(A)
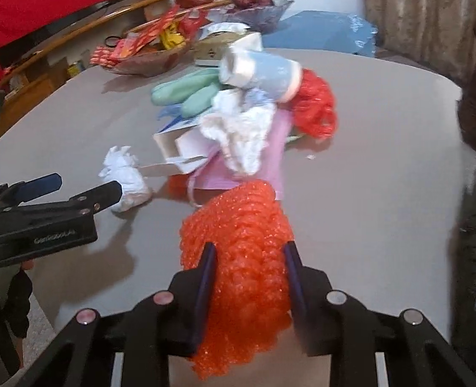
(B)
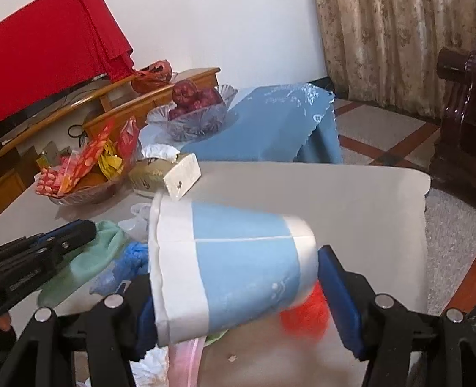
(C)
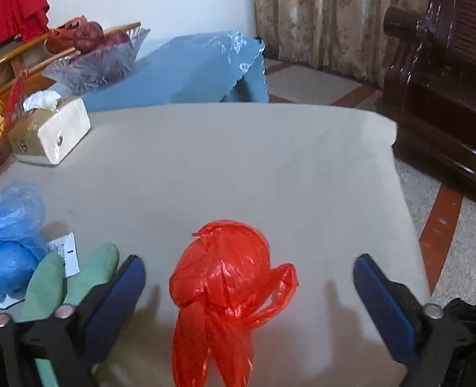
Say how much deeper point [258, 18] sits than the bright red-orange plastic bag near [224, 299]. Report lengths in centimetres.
181.3
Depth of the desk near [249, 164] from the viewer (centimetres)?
22.1
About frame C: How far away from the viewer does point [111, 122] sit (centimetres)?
31.9
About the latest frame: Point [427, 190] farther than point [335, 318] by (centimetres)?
67.5
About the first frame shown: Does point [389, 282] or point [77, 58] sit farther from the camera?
point [77, 58]
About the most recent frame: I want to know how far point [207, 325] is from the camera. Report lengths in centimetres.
9.7
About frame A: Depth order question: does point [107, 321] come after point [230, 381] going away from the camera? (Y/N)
N
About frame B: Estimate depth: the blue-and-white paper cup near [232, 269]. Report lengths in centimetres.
9.5
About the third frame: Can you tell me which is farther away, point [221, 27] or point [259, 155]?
point [221, 27]
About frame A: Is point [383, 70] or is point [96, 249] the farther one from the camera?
point [383, 70]
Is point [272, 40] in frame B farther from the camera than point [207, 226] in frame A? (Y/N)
Y
